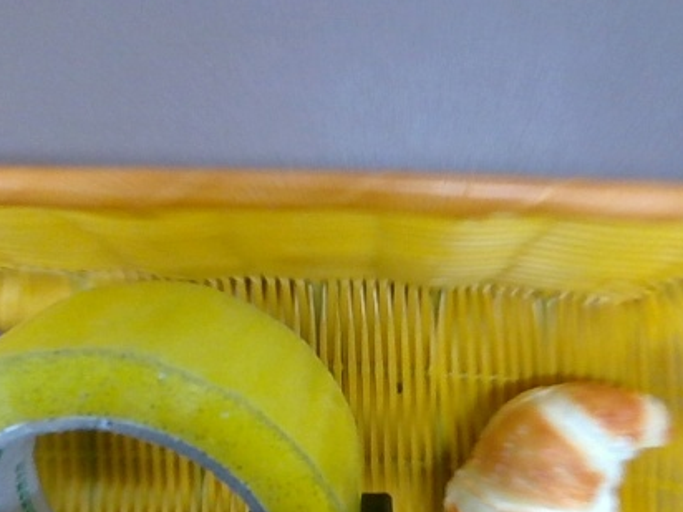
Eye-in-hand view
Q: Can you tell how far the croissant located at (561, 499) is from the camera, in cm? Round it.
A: 20 cm
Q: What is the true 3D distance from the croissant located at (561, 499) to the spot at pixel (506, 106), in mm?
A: 139 mm
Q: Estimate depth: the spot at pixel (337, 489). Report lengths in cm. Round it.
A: 12 cm
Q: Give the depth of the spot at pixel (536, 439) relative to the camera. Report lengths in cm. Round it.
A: 21 cm
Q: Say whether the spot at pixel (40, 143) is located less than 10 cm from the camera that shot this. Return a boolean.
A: false
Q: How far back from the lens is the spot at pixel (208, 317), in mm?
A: 137 mm
